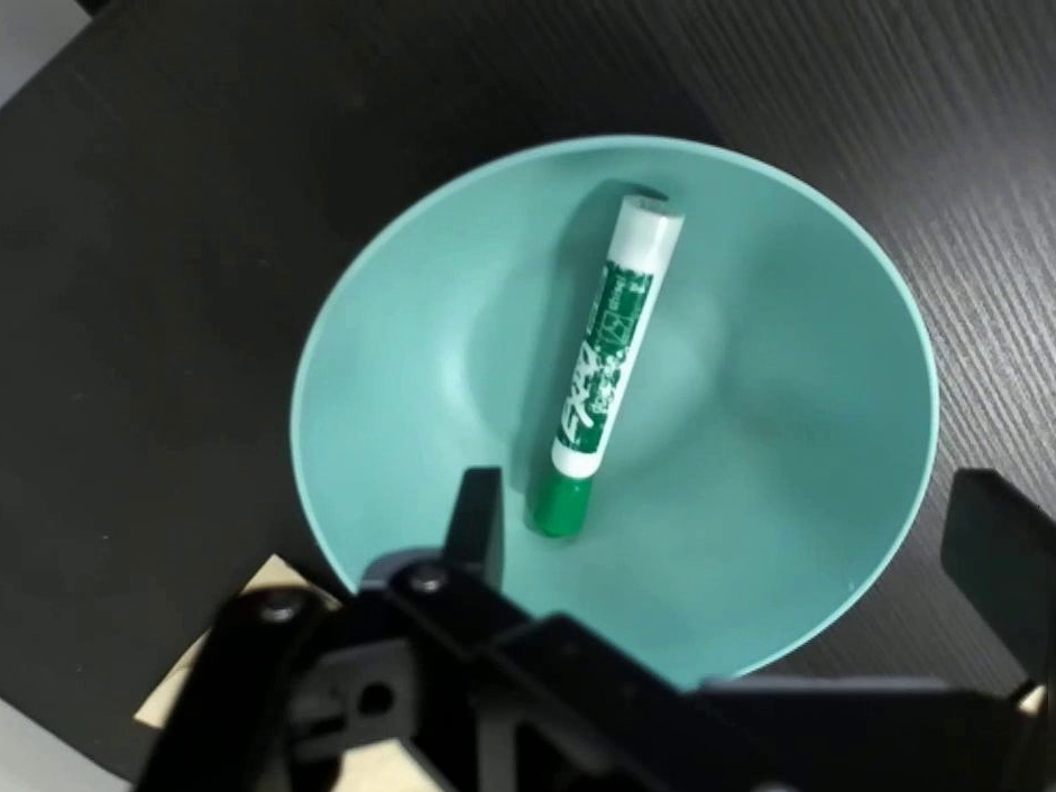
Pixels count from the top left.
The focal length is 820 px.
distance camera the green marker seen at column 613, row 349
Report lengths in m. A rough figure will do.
The depth is 0.24 m.

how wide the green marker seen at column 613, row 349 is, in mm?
The green marker seen at column 613, row 349: about 16 mm.

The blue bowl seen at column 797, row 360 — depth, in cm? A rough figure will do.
I'd say 26 cm.

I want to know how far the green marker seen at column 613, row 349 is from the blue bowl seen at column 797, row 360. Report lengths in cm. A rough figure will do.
roughly 6 cm

